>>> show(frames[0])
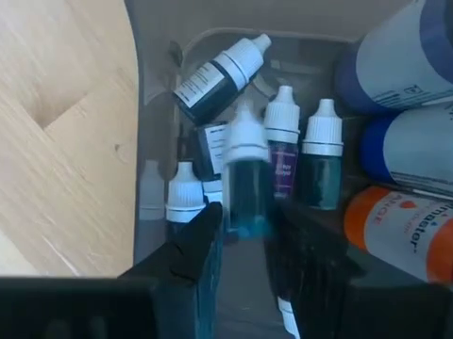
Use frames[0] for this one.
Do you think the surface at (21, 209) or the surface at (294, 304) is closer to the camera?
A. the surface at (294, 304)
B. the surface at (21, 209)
A
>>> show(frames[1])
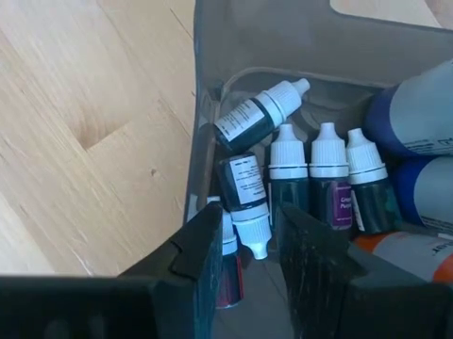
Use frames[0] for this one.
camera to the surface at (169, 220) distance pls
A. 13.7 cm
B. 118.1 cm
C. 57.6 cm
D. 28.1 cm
A
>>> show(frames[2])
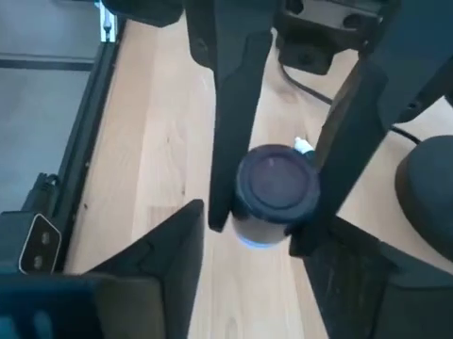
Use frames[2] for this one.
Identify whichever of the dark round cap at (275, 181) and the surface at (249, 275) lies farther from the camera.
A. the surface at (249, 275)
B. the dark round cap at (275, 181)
A
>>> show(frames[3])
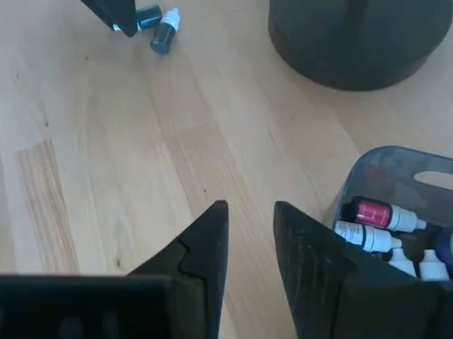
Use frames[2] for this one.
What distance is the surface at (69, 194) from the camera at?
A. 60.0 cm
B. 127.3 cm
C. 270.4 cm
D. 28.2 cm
D
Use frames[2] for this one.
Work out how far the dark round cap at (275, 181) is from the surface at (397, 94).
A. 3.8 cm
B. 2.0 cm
A
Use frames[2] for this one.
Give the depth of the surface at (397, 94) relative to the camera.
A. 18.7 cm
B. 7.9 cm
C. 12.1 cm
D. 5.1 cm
B
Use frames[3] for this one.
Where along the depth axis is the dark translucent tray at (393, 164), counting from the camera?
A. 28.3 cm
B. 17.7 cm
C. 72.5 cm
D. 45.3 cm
B
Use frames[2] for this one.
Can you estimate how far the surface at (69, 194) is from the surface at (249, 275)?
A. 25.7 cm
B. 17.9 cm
B
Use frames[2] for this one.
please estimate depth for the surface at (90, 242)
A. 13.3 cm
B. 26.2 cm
B
